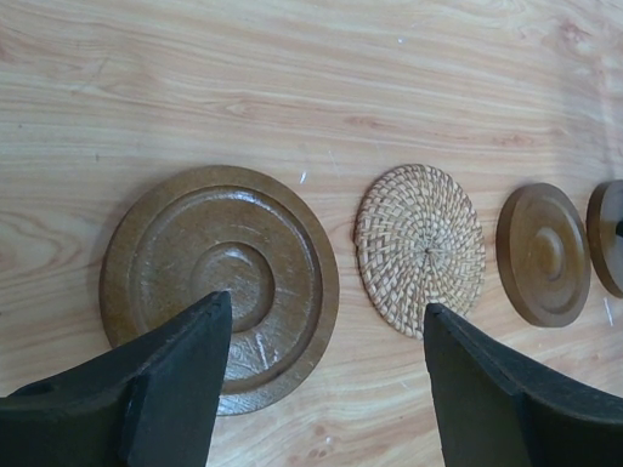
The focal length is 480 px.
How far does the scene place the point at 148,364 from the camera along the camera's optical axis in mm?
89

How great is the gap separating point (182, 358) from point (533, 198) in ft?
1.032

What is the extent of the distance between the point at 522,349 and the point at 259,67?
0.846ft

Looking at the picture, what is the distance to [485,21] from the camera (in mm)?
361

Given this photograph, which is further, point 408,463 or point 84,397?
point 408,463

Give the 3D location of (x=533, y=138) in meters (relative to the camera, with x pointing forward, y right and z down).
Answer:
(0.375, 0.178, -0.076)

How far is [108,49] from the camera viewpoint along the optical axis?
20.6cm

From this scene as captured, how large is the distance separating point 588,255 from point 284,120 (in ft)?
0.921

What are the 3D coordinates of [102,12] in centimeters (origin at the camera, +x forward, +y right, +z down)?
(20.7, -8.9, -9.4)

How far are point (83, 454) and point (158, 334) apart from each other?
46 millimetres

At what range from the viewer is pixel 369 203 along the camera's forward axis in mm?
266

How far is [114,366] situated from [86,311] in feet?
0.365

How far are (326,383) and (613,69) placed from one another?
1.496 ft

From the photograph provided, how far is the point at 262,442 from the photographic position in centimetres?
21.6

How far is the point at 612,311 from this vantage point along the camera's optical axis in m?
0.406

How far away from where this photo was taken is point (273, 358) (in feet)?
0.708

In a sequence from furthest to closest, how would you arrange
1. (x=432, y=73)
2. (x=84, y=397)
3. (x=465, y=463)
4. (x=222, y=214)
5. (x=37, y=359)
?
(x=432, y=73) > (x=222, y=214) > (x=37, y=359) > (x=465, y=463) > (x=84, y=397)

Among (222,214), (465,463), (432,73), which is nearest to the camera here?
(465,463)

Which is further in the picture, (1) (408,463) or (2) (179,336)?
(1) (408,463)

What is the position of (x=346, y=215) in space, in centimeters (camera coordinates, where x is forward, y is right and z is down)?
(26.2, 1.9, -1.0)

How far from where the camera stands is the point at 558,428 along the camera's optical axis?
6.0 centimetres

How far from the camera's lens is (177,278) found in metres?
0.200

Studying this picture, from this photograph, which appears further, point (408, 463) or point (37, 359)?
point (408, 463)
